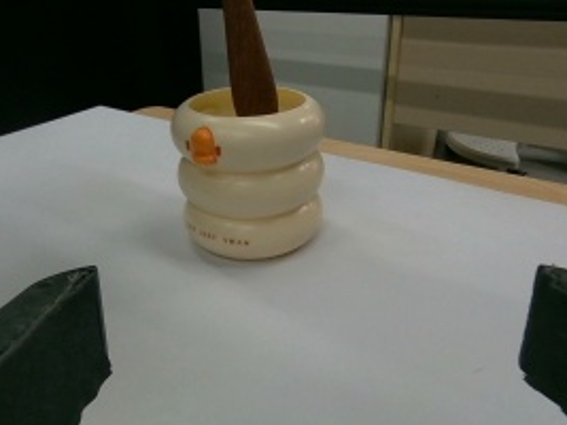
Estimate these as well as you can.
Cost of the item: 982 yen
Tell me how far it is between the holder @ [251, 177] and the brush handle @ [249, 54].
Approx. 0.079 meters

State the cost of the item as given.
982 yen

For a two-finger grasp, how wide is the holder @ [251, 177]?
Approx. 0.095 meters

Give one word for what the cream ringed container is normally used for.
holding

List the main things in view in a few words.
cream ringed cup, brown wooden stick, white tabletop, gripper fingers

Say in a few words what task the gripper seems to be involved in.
placing or removing a wooden-handled item

